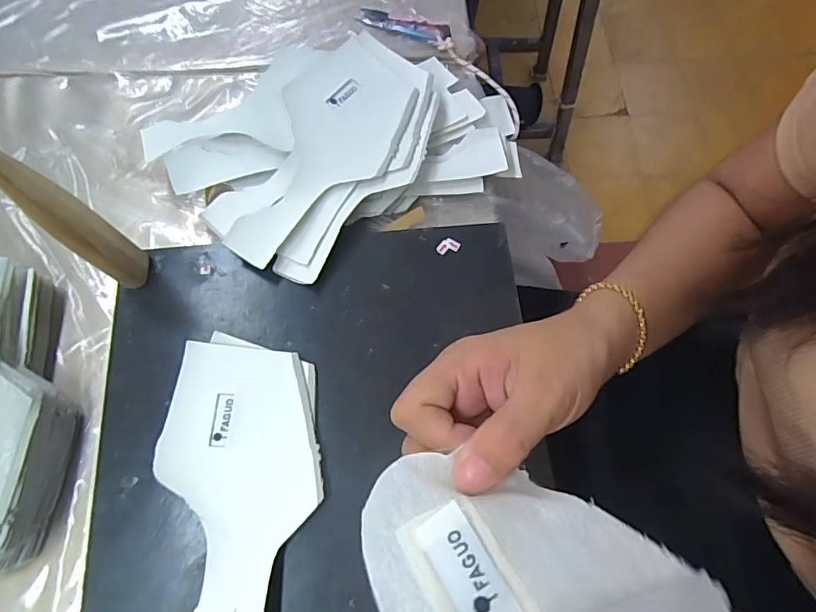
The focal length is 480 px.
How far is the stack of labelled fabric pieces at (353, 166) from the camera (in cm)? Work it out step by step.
Endpoints: (223, 243), (502, 98)
Actual size: about 26.7 cm
Size in pixels = sqrt((502 - 223)^2 + (243 - 98)^2) = 314 px
Depth = focal length * actual size / size in pixels = 480 * 26.7 / 314 = 40.8 cm
